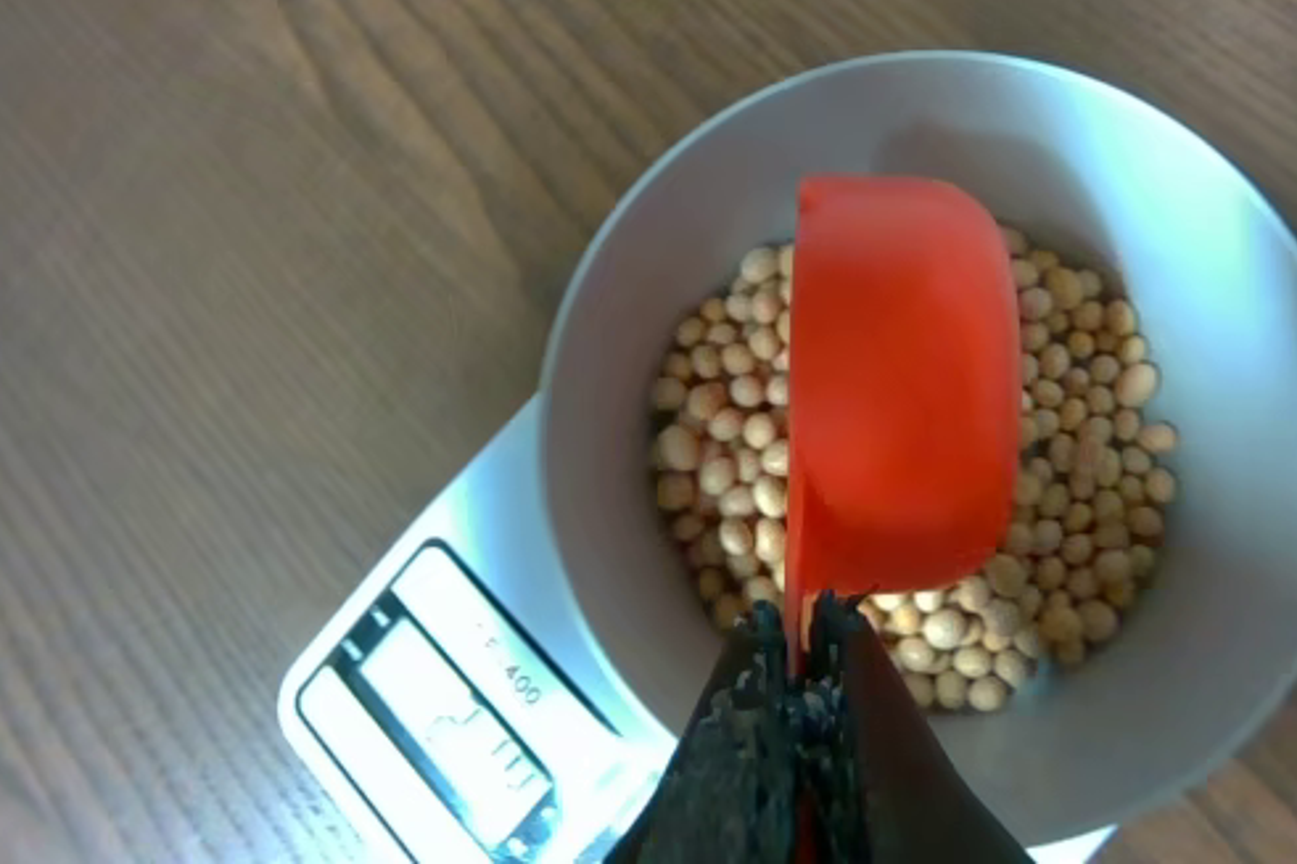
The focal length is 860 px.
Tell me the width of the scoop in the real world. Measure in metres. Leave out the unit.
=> 0.029
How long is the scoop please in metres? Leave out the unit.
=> 0.056
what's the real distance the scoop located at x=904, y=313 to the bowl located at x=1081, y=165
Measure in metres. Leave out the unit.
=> 0.056
